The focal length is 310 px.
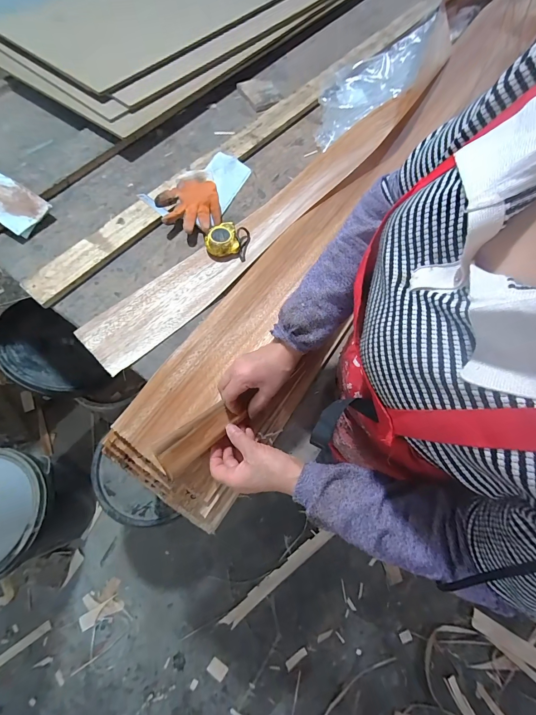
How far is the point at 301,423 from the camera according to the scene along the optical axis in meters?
0.55

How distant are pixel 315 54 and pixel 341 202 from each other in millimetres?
864

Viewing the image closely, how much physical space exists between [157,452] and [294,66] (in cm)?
133.2

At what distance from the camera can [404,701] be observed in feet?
3.58

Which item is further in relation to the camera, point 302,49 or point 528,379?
point 302,49

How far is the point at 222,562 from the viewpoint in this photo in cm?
119.6

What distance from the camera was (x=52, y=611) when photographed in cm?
110.6

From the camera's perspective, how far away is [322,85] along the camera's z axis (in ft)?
2.99

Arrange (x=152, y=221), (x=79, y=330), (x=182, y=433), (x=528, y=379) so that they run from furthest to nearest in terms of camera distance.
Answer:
(x=152, y=221), (x=79, y=330), (x=182, y=433), (x=528, y=379)

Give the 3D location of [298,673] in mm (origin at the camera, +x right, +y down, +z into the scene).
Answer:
(103, 1092, 1081)

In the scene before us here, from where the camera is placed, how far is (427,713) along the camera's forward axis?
1.08 m

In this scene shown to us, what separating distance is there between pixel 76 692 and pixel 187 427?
1302mm

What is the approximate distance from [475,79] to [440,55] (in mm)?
137

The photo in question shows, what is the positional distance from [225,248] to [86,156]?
0.47 meters

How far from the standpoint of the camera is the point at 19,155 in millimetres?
783

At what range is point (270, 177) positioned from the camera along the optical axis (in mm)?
787

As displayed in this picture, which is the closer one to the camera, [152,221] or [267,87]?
[152,221]

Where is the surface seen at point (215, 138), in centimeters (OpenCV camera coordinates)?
(-14.5, -59.9, 82.8)

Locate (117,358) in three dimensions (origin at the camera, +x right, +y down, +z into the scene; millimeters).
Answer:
(-279, 2, 567)

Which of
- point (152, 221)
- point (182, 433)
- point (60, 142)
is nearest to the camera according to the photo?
point (182, 433)

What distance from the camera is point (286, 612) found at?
45.13 inches

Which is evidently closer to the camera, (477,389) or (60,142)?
(477,389)

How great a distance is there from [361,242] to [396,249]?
9.9 centimetres
